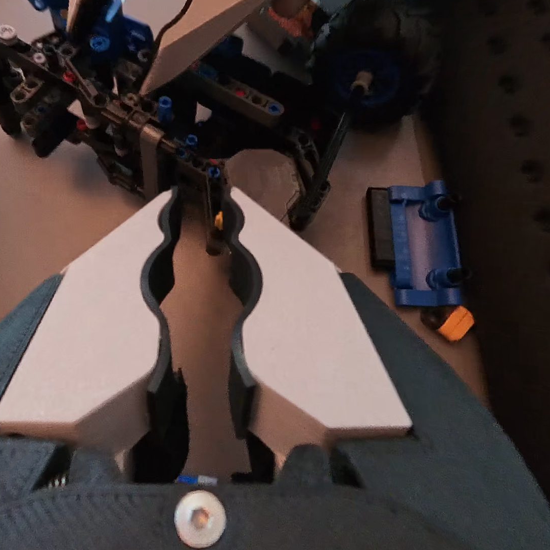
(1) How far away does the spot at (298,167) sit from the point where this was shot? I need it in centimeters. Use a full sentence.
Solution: The z-distance from the camera to the spot at (298,167) is 16.9 cm.
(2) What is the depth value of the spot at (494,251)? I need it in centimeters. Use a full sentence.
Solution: The depth of the spot at (494,251) is 18.6 cm.
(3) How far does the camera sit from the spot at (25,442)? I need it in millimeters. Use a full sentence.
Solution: Measured from the camera, the spot at (25,442) is 58 mm away.
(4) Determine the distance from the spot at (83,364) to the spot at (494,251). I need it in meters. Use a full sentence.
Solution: The vector from the spot at (83,364) to the spot at (494,251) has a length of 0.170 m.
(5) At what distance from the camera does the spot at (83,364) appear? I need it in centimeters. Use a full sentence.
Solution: From the lens, the spot at (83,364) is about 7.0 cm away.
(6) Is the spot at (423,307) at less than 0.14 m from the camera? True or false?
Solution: False
